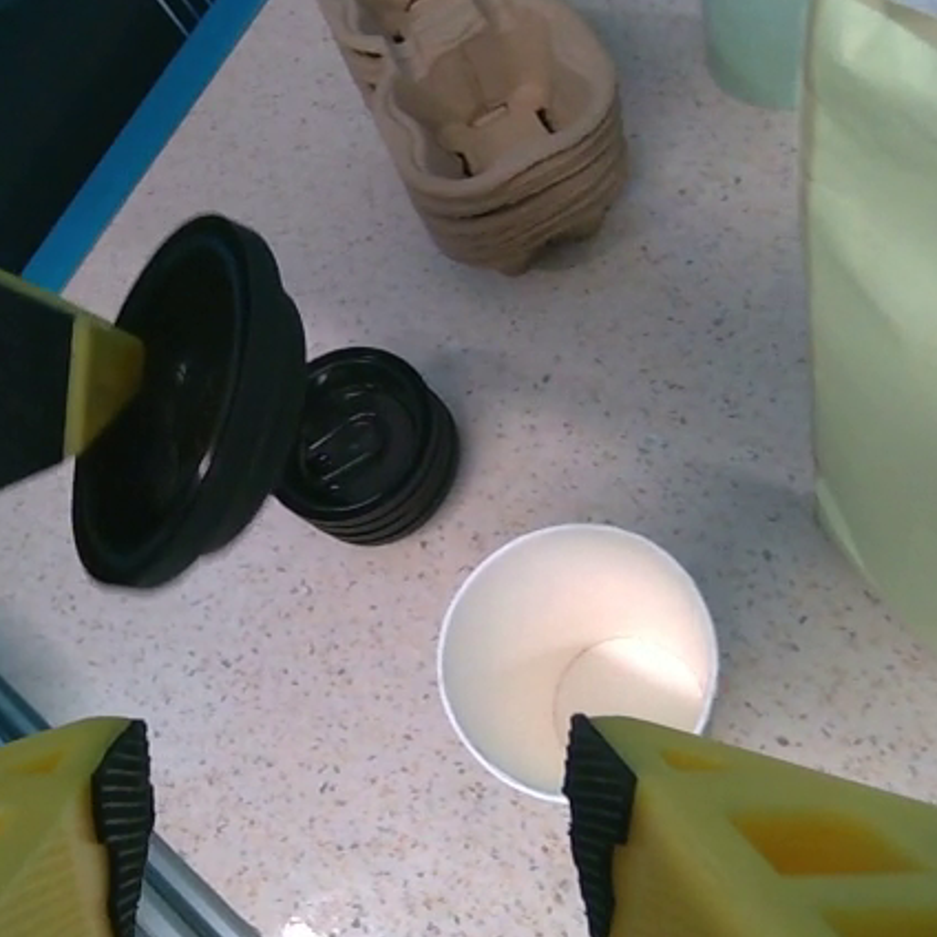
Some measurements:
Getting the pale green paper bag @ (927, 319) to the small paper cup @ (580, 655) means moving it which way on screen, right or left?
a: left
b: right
a
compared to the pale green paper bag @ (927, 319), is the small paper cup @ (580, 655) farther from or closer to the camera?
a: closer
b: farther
b
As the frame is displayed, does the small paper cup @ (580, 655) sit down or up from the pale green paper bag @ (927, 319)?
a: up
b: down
b
